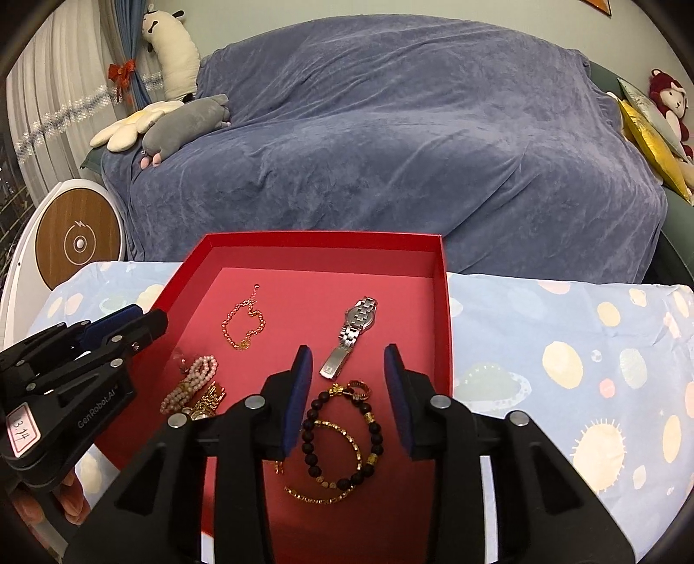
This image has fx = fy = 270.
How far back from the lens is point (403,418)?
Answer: Measured from the camera, point (403,418) is 80 mm away.
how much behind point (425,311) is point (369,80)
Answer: Along the optical axis, point (369,80) lies beyond point (425,311) by 564 mm.
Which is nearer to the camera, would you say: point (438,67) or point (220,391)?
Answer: Of point (438,67) and point (220,391), the camera is closer to point (220,391).
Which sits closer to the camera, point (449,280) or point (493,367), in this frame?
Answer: The nearer to the camera, of point (449,280) and point (493,367), is point (493,367).
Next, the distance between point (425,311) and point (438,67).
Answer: As the crow flies, point (425,311) to point (438,67) is 1003 mm.
